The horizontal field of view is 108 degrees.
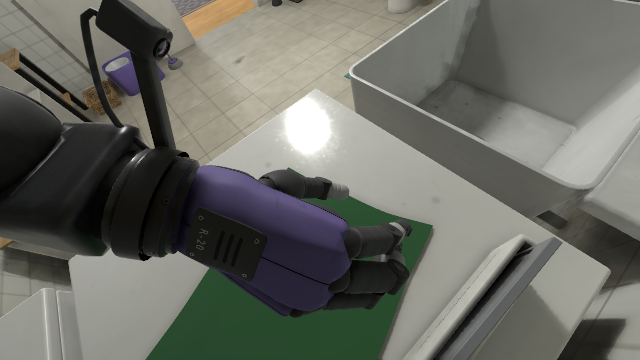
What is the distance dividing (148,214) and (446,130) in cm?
46.7

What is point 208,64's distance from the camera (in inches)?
95.37

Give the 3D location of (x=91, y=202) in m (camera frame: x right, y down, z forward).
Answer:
(-0.106, 0.010, 0.108)

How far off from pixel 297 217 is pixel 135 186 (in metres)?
0.077

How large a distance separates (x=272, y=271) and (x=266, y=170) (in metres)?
0.344

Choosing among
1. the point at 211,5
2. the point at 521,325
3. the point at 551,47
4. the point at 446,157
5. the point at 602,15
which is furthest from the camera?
the point at 211,5

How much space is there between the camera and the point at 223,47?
2565mm

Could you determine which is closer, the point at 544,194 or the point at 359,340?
the point at 359,340

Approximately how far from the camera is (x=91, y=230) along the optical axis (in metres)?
0.114

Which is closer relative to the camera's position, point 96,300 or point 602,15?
point 96,300

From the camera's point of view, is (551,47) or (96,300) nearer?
(96,300)

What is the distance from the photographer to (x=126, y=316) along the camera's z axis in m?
0.349

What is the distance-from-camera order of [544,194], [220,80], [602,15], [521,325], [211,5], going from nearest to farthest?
[521,325] → [544,194] → [602,15] → [220,80] → [211,5]

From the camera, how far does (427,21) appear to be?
64.8 cm

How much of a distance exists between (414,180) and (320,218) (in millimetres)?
311

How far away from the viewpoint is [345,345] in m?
0.282

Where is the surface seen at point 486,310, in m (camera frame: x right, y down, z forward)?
(0.147, 0.115, 0.206)

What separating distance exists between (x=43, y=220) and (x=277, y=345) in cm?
28.4

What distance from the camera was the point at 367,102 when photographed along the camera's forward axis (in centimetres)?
56.9

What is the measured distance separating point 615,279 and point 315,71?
6.815 ft

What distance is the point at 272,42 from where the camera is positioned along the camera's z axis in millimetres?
2443

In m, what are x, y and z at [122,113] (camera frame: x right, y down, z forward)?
(-1.870, -0.630, 2.203)

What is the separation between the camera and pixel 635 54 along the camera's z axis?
21.93 inches
